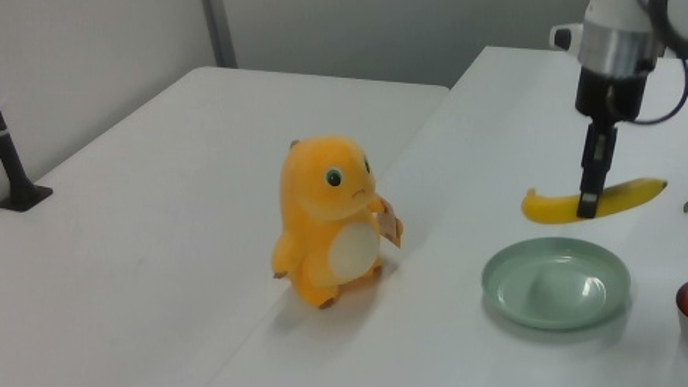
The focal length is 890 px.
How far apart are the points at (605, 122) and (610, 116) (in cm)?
0.9
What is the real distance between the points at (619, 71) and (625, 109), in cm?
4.8
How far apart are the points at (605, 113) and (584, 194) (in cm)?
11.0
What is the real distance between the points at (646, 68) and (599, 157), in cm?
10.8
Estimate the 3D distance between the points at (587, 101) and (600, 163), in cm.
7.2
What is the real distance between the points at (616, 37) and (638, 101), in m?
0.087
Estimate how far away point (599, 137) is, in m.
1.019
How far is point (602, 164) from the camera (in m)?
1.007
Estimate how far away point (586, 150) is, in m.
1.047
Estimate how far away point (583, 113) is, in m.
1.021
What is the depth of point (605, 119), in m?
1.007
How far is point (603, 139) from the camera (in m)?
1.018
